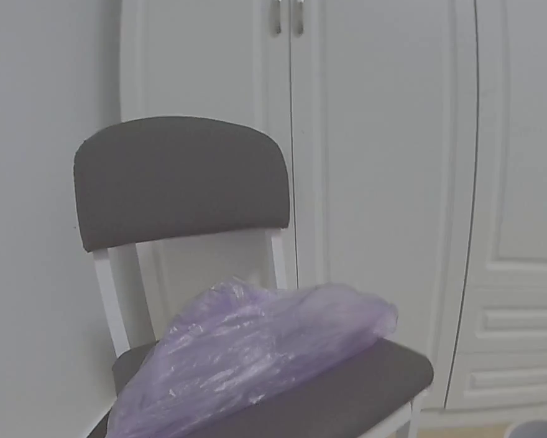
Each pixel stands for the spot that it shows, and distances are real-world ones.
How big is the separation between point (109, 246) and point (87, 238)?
37 millimetres

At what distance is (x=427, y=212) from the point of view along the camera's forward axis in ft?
2.197

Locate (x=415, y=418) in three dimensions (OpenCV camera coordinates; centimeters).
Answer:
(20.7, 28.6, 38.0)

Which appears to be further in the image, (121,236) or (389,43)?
(389,43)

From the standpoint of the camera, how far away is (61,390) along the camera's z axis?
0.721 meters

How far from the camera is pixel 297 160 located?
0.710 meters

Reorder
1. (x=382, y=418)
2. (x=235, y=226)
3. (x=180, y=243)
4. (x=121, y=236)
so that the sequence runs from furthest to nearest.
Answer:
(x=180, y=243), (x=235, y=226), (x=121, y=236), (x=382, y=418)

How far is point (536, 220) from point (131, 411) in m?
0.855

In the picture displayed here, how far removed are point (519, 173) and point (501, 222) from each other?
0.123 m

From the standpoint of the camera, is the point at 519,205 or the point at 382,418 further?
the point at 519,205

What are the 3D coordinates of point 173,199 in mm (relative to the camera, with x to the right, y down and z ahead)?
(-164, -36, 543)

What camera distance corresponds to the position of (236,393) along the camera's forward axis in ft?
0.950

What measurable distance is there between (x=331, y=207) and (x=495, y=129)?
408mm

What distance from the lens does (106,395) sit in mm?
881

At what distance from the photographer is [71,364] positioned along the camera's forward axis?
0.782 meters

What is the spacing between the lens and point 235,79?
71.6 centimetres

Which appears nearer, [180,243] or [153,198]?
[153,198]

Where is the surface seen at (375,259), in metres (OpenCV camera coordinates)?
(0.227, 0.084, 0.699)

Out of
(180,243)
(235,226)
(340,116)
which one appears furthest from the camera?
(180,243)

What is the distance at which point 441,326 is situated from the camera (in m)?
0.682

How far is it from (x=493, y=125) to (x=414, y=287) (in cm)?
41.3

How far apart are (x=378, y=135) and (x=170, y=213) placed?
43.9 cm

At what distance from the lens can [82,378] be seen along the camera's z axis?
80.5 cm
